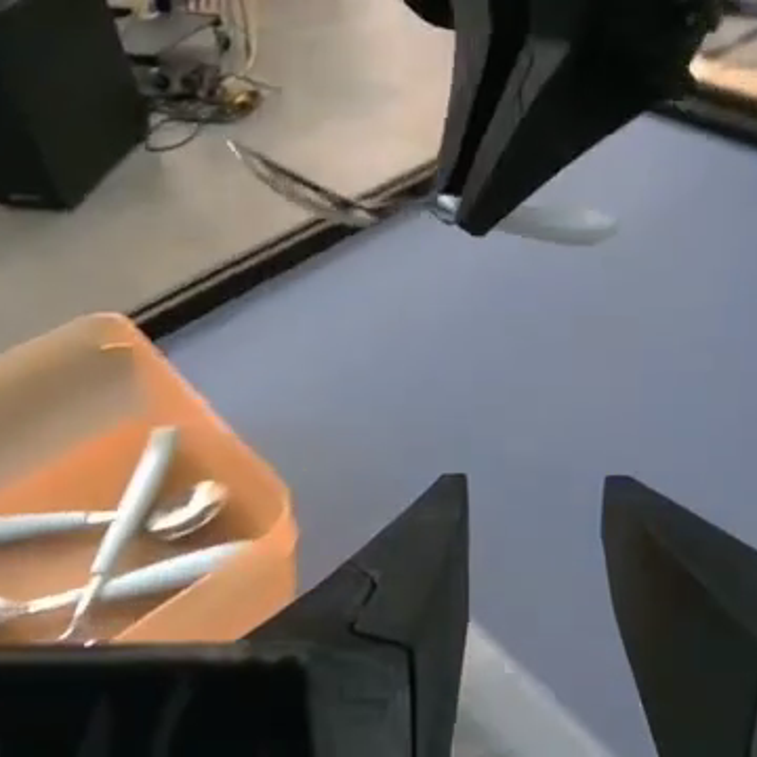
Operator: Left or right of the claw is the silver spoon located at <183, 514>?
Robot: left
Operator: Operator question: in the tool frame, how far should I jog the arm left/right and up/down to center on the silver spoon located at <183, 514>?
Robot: 6.1 inches to the left, 4.6 inches down
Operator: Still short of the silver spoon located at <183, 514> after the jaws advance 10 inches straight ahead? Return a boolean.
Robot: false
